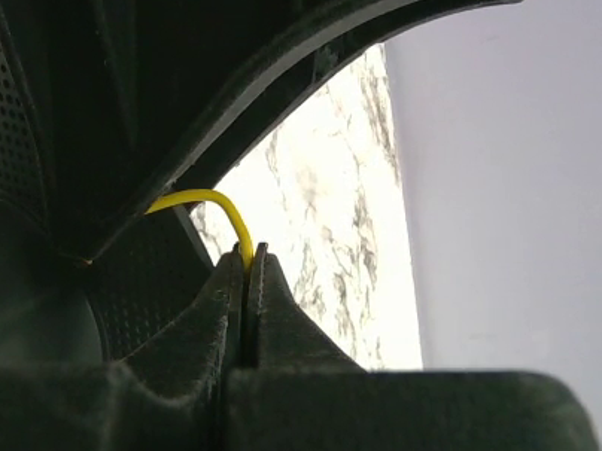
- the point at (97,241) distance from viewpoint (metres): 0.13
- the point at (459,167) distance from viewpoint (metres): 0.62
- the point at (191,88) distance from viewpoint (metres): 0.11
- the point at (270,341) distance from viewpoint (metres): 0.09
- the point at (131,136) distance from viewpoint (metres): 0.12
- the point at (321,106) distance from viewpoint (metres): 0.57
